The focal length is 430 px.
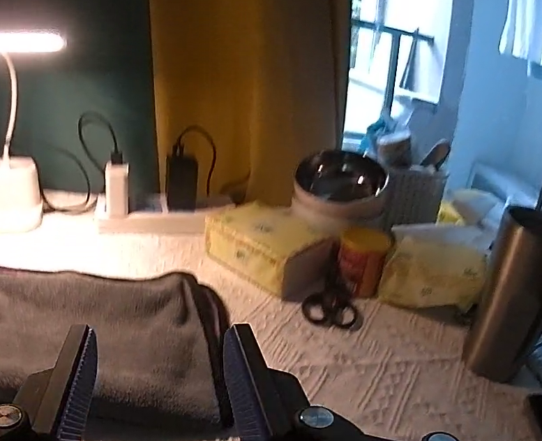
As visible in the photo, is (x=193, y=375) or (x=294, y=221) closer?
(x=193, y=375)

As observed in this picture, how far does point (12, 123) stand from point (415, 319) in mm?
551

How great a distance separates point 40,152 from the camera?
1.773 feet

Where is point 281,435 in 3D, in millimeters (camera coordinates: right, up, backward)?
(4, -41, -76)

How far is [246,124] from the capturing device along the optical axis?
573mm

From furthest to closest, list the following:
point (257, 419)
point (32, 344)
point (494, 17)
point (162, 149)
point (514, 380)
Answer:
1. point (494, 17)
2. point (162, 149)
3. point (514, 380)
4. point (32, 344)
5. point (257, 419)

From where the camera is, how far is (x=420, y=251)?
0.447m

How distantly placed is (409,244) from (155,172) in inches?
14.47

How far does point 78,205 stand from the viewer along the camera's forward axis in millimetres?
568

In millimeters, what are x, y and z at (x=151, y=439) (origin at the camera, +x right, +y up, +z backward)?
(-77, -156, -267)

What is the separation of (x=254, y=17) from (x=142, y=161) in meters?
0.257

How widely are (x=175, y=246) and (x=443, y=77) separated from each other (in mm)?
2127

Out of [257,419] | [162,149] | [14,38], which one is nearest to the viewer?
[257,419]

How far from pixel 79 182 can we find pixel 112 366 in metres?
0.359

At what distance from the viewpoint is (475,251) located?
435mm

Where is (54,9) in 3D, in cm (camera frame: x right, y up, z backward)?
(-26.5, 27.9, -45.6)

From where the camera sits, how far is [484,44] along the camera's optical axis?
202.8cm

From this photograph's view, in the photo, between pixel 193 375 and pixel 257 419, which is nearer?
pixel 257 419

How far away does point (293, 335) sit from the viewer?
0.402 meters

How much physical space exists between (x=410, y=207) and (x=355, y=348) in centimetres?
23.8

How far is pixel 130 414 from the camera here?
27.0 cm

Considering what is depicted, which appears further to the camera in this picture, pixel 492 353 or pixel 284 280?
pixel 284 280

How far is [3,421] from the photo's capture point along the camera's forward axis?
0.207 feet
